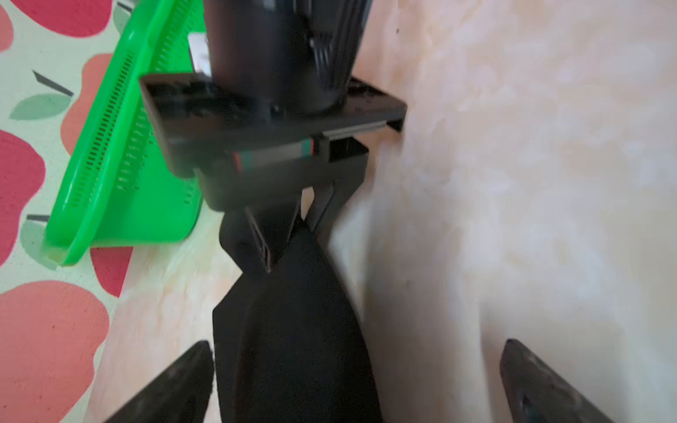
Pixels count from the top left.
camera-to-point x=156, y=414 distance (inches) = 3
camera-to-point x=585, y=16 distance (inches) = 5
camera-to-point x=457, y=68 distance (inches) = 6
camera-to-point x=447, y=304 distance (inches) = 5
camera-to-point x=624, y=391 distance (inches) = 4
